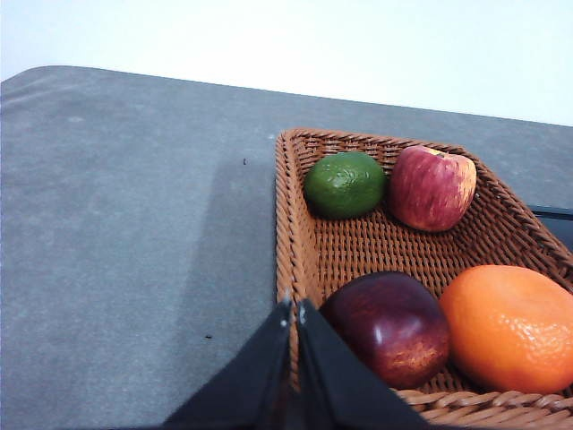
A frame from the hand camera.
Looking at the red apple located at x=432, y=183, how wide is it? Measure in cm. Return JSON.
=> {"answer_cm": 6.7}
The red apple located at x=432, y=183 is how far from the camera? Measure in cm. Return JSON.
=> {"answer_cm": 32.9}
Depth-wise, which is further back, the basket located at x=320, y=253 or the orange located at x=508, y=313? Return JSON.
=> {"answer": "basket"}
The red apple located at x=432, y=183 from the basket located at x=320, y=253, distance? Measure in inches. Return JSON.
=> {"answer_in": 4.2}
